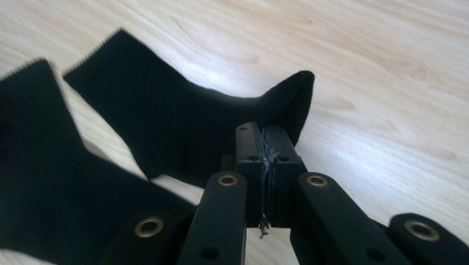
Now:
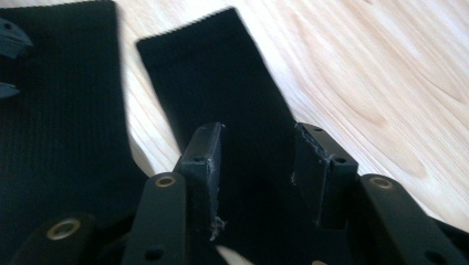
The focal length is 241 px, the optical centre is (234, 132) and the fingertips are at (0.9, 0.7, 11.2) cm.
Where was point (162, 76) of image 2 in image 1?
[88, 91]
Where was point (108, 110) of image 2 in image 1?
[62, 127]
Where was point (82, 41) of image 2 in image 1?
[32, 92]
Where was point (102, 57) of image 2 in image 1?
[48, 96]
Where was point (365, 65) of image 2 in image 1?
[233, 27]
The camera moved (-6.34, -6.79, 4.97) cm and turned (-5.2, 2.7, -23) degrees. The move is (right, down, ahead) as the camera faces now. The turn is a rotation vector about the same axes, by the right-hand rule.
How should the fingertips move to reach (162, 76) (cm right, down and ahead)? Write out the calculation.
In image 1: (88, 91)
Lens distortion: small
Corrected for the turn = (88, 91) rotated by (5.2, -2.7, 23) degrees = (102, 7)
Parallax in y = 7 - 76 = -69 px
Pixels from centre = 7 - 132 = -125 px
Depth = (focal length * move down - pixels from centre * move ahead) / parallax = (241 * (-6.79) - (-125) * 4.97) / (-69) = (-1636.39 - (-621.25)) / (-69) = -1015.14 / (-69) = 14.7 cm
Right of the camera = (x - centre x) * depth / focal length = (162 - 234) * 14.7 / 241 = -4.4 cm
Down from the camera = (y - centre y) * depth / focal length = (76 - 132) * 14.7 / 241 = -3.4 cm
From the fingertips = (right, down, depth) - fingertips = (-4.4, -3.4, 14.7) - (0.9, 0.7, 11.2) = (-5.3, -4.1, 3.5) cm
Would the fingertips close on that exact spot? no
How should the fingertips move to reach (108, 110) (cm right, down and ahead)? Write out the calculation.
In image 1: (62, 127)
Lens distortion: small
Corrected for the turn = (62, 127) rotated by (5.2, -2.7, 23) degrees = (62, 32)
Parallax in y = 32 - 110 = -78 px
Pixels from centre = 32 - 132 = -100 px
Depth = (focal length * move down - pixels from centre * move ahead) / parallax = (241 * (-6.79) - (-100) * 4.97) / (-78) = (-1636.39 - (-497)) / (-78) = -1139.39 / (-78) = 14.6 cm
Right of the camera = (x - centre x) * depth / focal length = (108 - 234) * 14.6 / 241 = -7.6 cm
Down from the camera = (y - centre y) * depth / focal length = (110 - 132) * 14.6 / 241 = -1.3 cm
From the fingertips = (right, down, depth) - fingertips = (-7.6, -1.3, 14.6) - (0.9, 0.7, 11.2) = (-8.5, -2.0, 3.4) cm
Would the fingertips close on that exact spot? no
